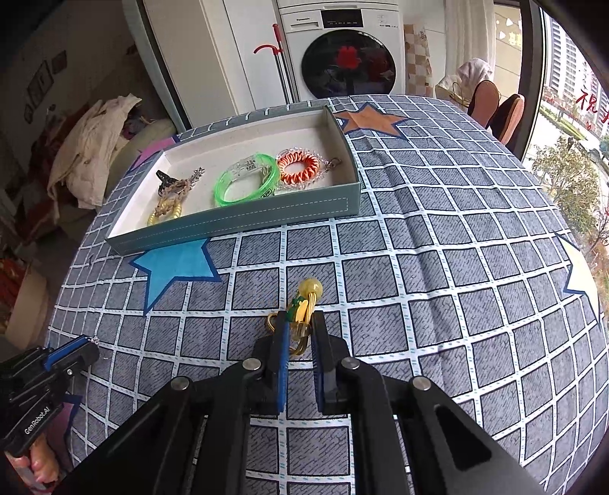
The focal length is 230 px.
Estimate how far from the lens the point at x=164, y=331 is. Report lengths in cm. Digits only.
17.1

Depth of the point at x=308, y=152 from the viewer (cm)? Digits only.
25.2

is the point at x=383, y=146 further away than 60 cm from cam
No

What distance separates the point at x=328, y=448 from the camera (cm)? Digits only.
10.7

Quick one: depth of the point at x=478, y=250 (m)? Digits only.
0.161

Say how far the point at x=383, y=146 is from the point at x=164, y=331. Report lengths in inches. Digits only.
12.7

